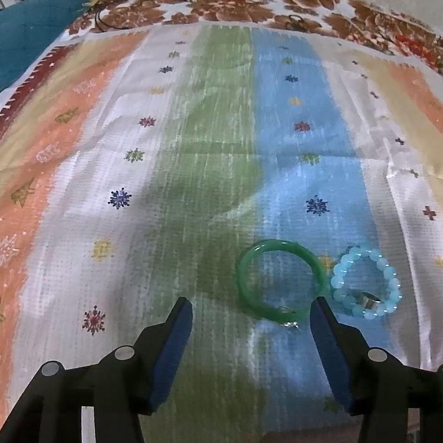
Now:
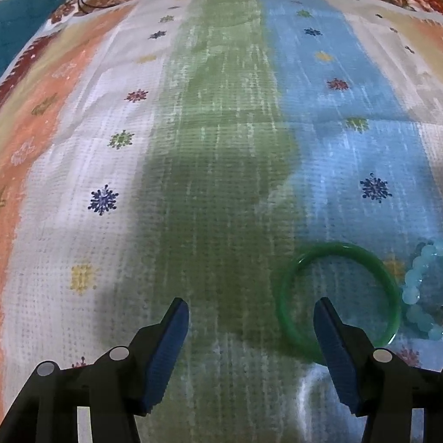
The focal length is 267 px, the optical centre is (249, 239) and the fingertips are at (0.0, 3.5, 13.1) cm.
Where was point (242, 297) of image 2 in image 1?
[214, 271]
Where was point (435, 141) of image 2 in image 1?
[374, 172]
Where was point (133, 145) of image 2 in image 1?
[144, 161]
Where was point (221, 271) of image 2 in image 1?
[201, 253]
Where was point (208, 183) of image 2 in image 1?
[197, 194]
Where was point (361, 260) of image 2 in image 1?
[301, 255]
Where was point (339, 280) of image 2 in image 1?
[283, 267]
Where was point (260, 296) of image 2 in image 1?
[226, 271]
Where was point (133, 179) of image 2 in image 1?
[143, 186]
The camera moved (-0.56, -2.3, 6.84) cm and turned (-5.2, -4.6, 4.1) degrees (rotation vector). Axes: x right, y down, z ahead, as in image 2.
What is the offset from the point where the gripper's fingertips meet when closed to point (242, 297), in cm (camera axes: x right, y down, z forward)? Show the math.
Same point in image 1: (214, 271)
Lens distortion: small
With the camera's turn undone = (214, 271) rotated by (5.2, 4.6, -4.1) degrees = (237, 248)
Disparity in y = 248 - 297 = -49 px
Pixels from centre = 248 - 239 = 9 px
Depth = (focal length · move down - pixels from centre · move ahead) / disparity = (267 · (-2.3) - 9 · 6.84) / (-49) = (-614.1 - 61.56) / (-49) = -675.66 / (-49) = 13.8 cm
Right of the camera = (x - centre x) · depth / focal length = (242 - 249) · 13.8 / 267 = -0.4 cm
Down from the camera = (y - centre y) · depth / focal length = (297 - 239) · 13.8 / 267 = 3.0 cm
From the fingertips = (right, down, depth) - fingertips = (-0.4, 3.0, 13.8) - (0.0, 3.5, 13.1) = (-0.4, -0.5, 0.7) cm
If I closed now, would that point be between the fingertips? maybe
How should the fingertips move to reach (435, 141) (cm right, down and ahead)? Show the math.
Same point in image 1: (374, 172)
Lens distortion: too large to triangulate
Estimated depth ≈ 17.2 cm
Right of the camera ≈ 15.5 cm
Down from the camera ≈ -8.2 cm
From the fingertips = (right, down, depth) - fingertips = (15.5, -8.2, 17.2) - (0.0, 3.5, 13.1) = (15.5, -11.7, 4.1) cm
If I closed now, would that point be between the fingertips? no
